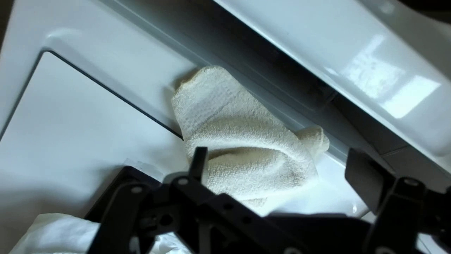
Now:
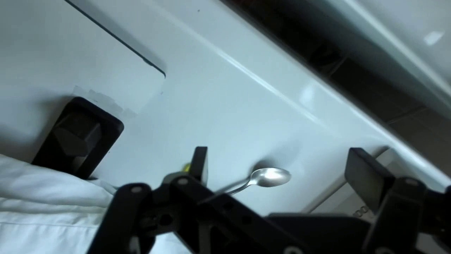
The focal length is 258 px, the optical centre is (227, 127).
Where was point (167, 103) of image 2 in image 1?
hidden
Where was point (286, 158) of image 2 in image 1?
[295, 209]
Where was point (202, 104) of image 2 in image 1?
hidden
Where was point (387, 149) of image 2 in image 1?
hidden
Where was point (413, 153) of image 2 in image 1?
hidden
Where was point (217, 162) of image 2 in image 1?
hidden
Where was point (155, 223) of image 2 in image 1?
on the gripper
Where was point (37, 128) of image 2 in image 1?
[92, 187]
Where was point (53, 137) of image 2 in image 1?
[106, 197]
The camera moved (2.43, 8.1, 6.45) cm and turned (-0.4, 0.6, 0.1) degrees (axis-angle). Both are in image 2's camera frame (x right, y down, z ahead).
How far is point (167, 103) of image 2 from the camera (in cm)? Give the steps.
In image 1: hidden, so can't triangulate
Depth by eye ≈ 28.6 cm
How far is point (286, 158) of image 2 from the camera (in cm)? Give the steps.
In image 1: (295, 209)
Lens distortion: small
Corrected for the turn = (295, 209) rotated by (0.4, -0.6, -0.1) degrees = (292, 207)
Parallax in y = 207 − 158 = 49 px
Pixels from centre = 207 − 127 = 80 px
Depth = (focal length × move down − pixels from centre × move ahead) ÷ parallax = (258 × 8.1 − 80 × 6.45) ÷ 49 = (2089.8 − 516) ÷ 49 = 1573.8 ÷ 49 = 32.1 cm
